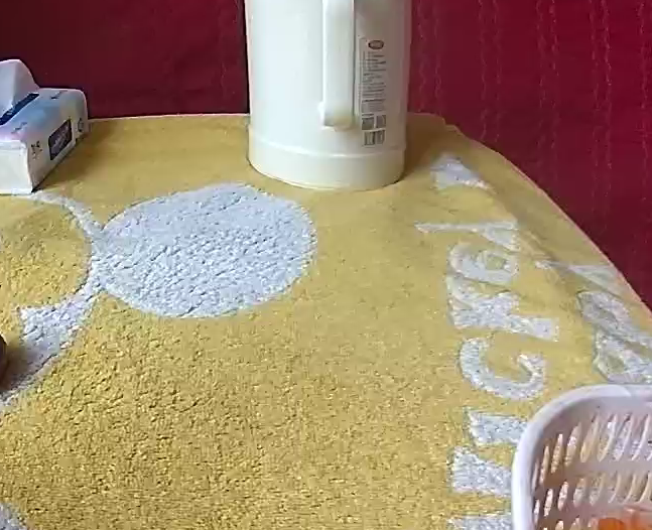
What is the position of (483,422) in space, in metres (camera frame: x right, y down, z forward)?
(0.072, 0.066, 0.264)

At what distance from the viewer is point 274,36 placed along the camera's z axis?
422mm

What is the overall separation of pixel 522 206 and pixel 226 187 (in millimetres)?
232

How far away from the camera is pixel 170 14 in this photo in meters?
0.895

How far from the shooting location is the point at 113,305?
31.1 cm

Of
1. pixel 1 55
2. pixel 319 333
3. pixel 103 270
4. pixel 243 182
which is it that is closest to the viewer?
pixel 319 333

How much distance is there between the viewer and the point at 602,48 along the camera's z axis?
933 millimetres

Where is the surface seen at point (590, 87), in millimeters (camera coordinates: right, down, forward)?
(457, -303, 947)

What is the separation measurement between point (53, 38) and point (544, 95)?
78.7 cm

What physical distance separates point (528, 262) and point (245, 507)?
0.251 metres

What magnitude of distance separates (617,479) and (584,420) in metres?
0.032

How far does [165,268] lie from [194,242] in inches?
1.08

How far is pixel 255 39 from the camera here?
1.448 feet

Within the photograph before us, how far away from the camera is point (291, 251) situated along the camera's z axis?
0.366m

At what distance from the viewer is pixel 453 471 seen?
0.238m

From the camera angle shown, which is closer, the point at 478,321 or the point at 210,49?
the point at 478,321

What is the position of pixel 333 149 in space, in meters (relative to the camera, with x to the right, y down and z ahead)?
(0.008, -0.083, 0.449)

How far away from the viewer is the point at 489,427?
261 mm

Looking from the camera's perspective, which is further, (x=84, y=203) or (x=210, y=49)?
(x=210, y=49)

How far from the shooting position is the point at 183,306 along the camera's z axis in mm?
315

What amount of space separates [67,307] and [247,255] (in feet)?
0.352

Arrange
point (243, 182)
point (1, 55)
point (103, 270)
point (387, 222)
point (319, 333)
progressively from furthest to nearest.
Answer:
point (1, 55), point (243, 182), point (387, 222), point (103, 270), point (319, 333)
